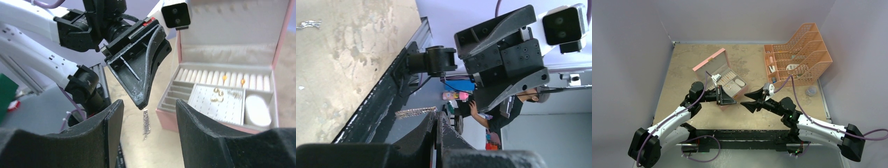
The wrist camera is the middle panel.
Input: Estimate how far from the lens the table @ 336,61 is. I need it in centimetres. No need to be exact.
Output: 29 cm
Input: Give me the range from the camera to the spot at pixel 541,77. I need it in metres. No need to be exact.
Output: 0.22 m
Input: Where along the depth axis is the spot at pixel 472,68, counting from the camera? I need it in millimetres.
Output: 233 mm
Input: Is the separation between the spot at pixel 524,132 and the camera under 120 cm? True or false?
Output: false
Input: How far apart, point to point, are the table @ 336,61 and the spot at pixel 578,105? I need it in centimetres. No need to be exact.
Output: 352 cm
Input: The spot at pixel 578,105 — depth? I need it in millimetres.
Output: 2776 mm
